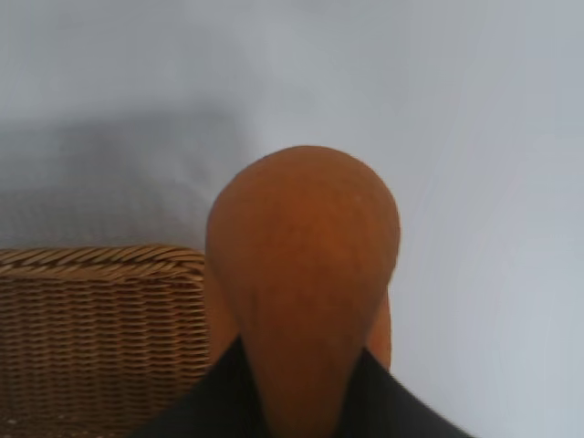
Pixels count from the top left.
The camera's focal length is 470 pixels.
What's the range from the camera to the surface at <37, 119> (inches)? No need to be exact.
The depth is 14 inches.

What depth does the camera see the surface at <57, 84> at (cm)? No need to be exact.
Close to 35 centimeters.

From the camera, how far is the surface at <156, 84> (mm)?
341 millimeters.

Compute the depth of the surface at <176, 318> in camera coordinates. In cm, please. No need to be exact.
That's 34 centimeters.

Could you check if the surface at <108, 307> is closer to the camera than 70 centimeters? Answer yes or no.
yes

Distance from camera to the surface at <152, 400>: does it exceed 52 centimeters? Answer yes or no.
no

